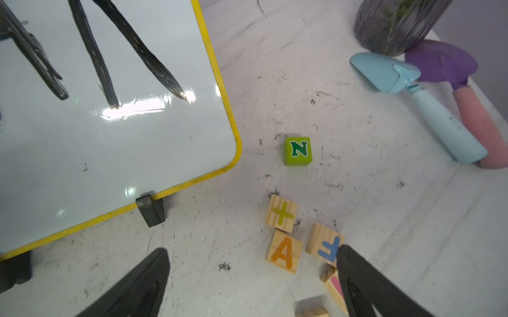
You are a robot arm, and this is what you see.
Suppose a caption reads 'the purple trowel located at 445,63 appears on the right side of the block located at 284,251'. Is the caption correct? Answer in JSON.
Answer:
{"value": "yes"}
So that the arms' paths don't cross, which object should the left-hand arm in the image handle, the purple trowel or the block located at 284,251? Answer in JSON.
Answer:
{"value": "the block"}
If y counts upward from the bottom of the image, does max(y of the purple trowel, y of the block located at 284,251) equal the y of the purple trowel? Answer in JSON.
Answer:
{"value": "yes"}
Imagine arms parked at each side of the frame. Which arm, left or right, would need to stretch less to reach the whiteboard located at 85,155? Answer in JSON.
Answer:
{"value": "left"}
